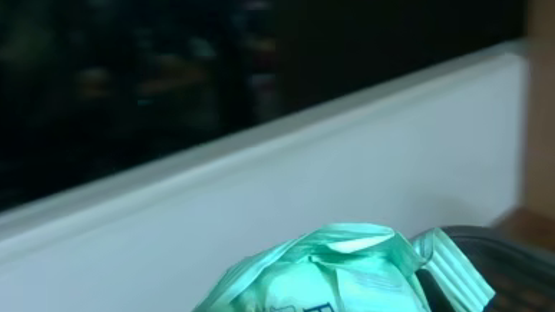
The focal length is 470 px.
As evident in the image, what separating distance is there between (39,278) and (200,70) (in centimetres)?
28.0

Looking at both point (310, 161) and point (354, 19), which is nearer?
point (310, 161)

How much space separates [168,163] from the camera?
565 millimetres

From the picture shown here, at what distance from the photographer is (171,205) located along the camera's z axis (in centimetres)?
52.1

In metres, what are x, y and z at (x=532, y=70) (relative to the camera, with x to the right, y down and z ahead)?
(0.537, -0.179, 0.908)

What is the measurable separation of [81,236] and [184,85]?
0.21 m

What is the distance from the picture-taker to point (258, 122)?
2.150 ft

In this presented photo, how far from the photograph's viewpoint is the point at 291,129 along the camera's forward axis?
2.061 ft

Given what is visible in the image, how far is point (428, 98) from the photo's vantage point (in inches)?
29.53

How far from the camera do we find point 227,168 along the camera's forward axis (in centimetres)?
55.7

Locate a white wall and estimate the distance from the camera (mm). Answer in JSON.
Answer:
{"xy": [172, 229], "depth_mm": 527}

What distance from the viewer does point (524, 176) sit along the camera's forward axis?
1001 mm

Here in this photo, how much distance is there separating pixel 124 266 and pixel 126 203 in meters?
0.06

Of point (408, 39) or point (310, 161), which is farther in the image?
point (408, 39)

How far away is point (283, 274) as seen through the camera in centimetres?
7.9

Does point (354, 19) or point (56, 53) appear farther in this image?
point (354, 19)

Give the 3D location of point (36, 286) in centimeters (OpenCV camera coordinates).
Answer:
(-21.3, 11.7, 45.9)
